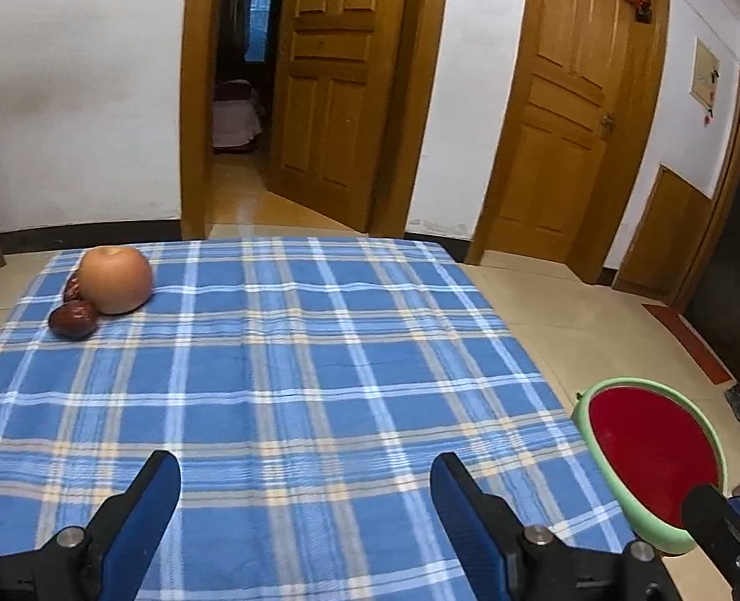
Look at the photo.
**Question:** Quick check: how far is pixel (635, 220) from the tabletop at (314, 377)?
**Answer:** 2.47 meters

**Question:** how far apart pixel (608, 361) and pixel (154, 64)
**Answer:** 2.21 meters

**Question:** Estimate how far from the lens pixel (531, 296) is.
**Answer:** 1.81 meters

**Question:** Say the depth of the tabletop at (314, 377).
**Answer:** 0.31 meters

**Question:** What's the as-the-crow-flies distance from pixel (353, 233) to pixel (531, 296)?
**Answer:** 0.93 meters

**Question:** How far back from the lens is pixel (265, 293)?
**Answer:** 0.39 meters

